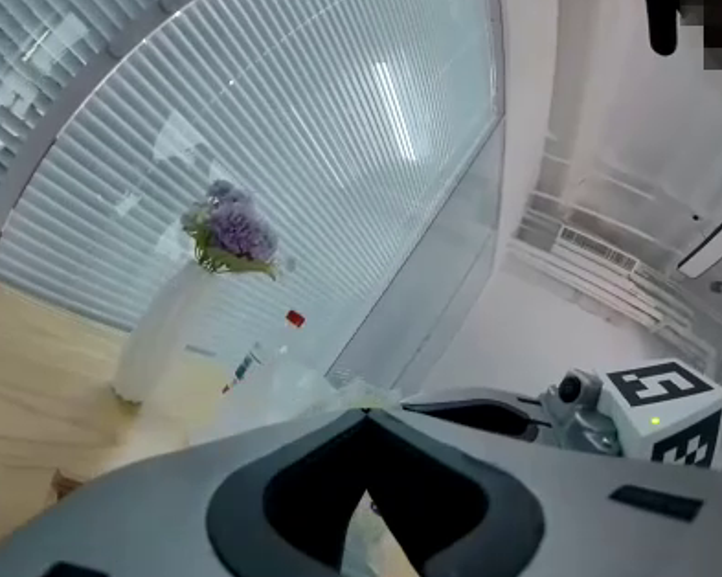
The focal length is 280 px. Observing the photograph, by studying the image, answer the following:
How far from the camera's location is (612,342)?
8.221 ft

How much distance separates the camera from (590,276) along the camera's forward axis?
2.470m

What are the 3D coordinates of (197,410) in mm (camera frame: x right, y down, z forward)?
(-267, 202, 399)

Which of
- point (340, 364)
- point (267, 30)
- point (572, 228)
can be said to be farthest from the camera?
point (572, 228)

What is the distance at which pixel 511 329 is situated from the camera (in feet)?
9.538

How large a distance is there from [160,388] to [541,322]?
3.442 meters

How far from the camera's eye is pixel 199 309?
32.9 centimetres

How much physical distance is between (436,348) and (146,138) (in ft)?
8.430

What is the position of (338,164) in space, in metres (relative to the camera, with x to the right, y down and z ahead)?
(-0.057, -0.318, 0.670)

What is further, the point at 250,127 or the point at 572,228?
the point at 572,228

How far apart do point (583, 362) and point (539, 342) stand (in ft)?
1.836

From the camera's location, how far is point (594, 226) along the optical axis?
2.562 metres

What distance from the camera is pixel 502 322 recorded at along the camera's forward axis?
9.731 feet

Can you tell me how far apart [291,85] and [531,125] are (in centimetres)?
207.9

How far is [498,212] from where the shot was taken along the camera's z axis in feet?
6.710

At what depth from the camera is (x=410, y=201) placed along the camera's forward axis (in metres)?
1.002

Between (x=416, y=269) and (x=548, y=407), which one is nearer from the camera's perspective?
(x=548, y=407)

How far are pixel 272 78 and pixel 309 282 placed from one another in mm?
529

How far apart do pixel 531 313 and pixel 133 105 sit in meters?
3.553

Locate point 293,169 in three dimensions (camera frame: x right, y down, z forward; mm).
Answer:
(-153, -266, 583)

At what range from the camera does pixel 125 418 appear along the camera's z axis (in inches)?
10.61

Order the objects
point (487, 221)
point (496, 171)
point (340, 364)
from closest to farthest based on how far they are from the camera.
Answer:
point (340, 364) → point (496, 171) → point (487, 221)

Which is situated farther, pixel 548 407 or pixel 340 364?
pixel 340 364
